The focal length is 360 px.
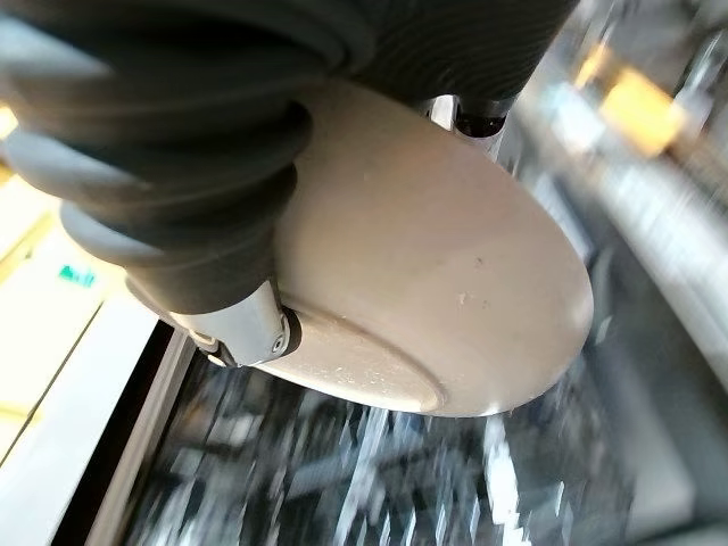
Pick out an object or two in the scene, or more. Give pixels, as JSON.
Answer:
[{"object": "plate", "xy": [432, 286]}]

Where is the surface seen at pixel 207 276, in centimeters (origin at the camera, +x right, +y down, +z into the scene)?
(-2.7, -0.3, 7.0)

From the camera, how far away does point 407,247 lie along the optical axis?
0.305ft

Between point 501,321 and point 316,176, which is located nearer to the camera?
point 316,176

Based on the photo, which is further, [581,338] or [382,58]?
[581,338]

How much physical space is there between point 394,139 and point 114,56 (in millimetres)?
55

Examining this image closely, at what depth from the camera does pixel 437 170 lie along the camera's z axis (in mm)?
85

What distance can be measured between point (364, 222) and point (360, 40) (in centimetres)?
4.1

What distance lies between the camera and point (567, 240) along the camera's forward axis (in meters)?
0.109

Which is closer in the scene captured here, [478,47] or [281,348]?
[478,47]

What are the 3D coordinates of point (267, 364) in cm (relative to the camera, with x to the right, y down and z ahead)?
(-4.1, 3.9, 18.7)

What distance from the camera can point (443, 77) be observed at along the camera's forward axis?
0.265 ft

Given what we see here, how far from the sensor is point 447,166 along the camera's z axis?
0.085m

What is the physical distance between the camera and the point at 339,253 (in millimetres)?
90

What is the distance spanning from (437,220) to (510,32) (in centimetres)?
4.0

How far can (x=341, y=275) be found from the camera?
92 millimetres

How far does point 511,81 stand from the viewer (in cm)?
8.6

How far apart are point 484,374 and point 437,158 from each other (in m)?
0.078
